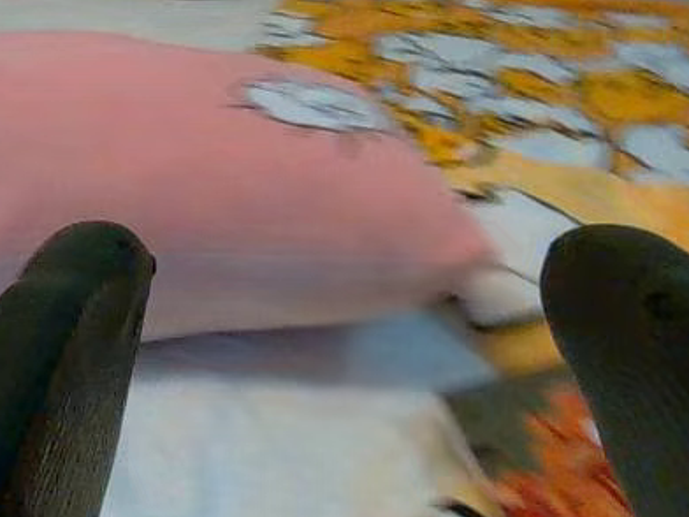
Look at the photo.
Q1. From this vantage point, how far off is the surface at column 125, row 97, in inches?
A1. 13.5 inches

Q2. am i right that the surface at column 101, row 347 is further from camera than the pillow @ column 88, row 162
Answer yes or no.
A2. no

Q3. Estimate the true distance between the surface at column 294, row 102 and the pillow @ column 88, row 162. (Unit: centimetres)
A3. 11.1 centimetres

